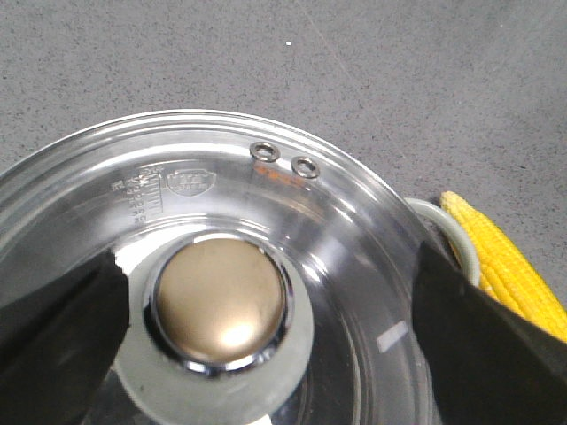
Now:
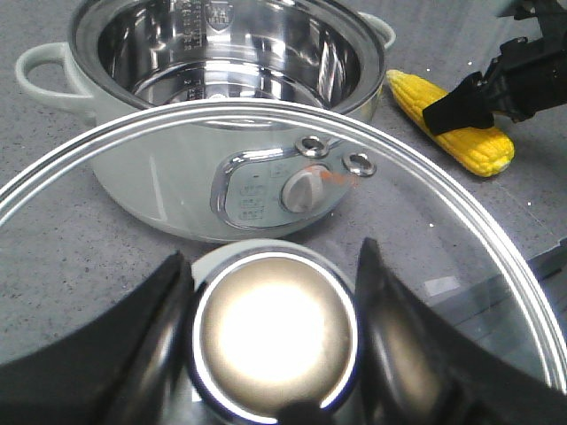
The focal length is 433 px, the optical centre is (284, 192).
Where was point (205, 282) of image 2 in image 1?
moved
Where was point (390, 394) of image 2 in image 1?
on the gripper
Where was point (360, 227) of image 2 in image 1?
out of view
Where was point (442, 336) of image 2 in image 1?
on the gripper
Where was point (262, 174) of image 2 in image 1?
out of view
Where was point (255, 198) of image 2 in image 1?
out of view
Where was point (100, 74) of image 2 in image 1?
out of view
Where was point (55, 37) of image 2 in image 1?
out of view
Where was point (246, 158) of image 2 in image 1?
out of view
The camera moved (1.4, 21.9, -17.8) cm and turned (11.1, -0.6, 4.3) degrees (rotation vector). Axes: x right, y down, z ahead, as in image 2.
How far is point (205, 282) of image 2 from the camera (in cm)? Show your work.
Same point in image 1: it moved, so can't triangulate
Depth by eye ~ 10.5 cm
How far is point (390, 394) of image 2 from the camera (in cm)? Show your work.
Same point in image 1: it moves with the camera, so can't triangulate
Depth by eye ~ 8.7 cm
